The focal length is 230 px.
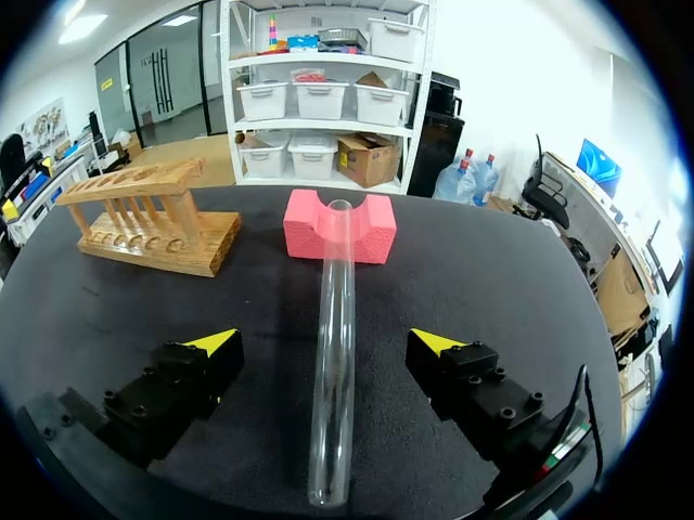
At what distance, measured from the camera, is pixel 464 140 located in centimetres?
159.0

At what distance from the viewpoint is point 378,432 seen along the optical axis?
9.5cm

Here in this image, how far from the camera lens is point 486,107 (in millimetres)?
1322

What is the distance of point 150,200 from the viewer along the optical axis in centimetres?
17.8

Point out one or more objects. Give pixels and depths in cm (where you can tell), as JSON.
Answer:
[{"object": "pink foam block", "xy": [374, 235], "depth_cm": 16.4}, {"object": "clear glass test tube", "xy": [333, 423]}]

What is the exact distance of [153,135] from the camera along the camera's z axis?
102.44 inches

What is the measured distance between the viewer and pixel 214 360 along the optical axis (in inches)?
2.82

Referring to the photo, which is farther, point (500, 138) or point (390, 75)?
point (500, 138)

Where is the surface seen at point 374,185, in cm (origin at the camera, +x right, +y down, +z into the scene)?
(28.1, -44.4, 146.5)

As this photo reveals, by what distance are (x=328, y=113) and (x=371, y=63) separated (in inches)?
15.35

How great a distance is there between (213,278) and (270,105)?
1292 millimetres

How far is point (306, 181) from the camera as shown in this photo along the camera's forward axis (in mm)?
1436

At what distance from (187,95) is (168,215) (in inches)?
144.51

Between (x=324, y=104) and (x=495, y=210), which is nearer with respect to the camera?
(x=495, y=210)

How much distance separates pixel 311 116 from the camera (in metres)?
1.139

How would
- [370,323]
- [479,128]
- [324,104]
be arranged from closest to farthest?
1. [370,323]
2. [324,104]
3. [479,128]

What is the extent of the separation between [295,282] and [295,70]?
1251 mm

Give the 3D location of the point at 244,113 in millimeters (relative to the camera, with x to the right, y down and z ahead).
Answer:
(-527, -839, 1122)
